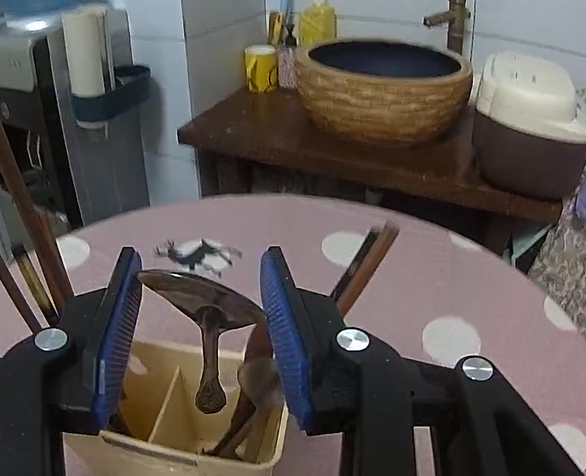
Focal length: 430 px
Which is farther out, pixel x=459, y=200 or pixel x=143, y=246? Pixel x=459, y=200 is more distant.
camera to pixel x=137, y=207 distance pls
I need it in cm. Approximately 109.2 centimetres.
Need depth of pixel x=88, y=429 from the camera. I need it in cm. 6.7 centimetres, roughly.
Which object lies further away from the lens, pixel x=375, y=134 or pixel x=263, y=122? I'd go with pixel x=263, y=122.
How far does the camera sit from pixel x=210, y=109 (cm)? Its depth is about 97.4 centimetres.
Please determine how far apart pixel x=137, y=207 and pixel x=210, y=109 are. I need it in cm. It's about 34.1 centimetres.
